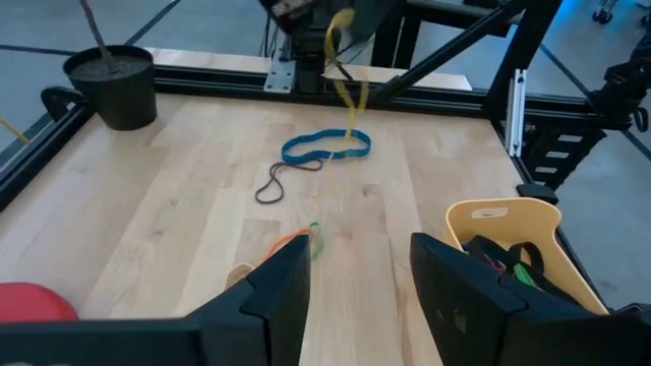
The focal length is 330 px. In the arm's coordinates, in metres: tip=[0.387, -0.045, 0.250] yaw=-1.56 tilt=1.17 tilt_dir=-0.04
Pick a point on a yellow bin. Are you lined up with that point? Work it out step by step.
Yellow bin: pixel (512, 220)
Spot straight below the gripper: below the picture
Error right in the picture ≈ 0.232 m
Error up in the picture ≈ 0.192 m
Picture right, in the arm's axes = (cos(yaw), sin(yaw)) = (cos(-1.56), sin(-1.56)) = (0.011, -1.000)
Picture up, in the arm's axes = (-sin(yaw), cos(yaw)) = (1.000, 0.011)
Move = error right × picture right + error up × picture up = 0.232 × (0.011, -1.000) + 0.192 × (1.000, 0.011) = (0.195, -0.230) m
Goal = tip + move = (0.387, -0.045) + (0.195, -0.230) = (0.582, -0.275) m
Length of the move = √(0.195² + (-0.230)²) = 0.302 m
Lined up (within 0.02 m)? 0.302 ≥ 0.02, so no
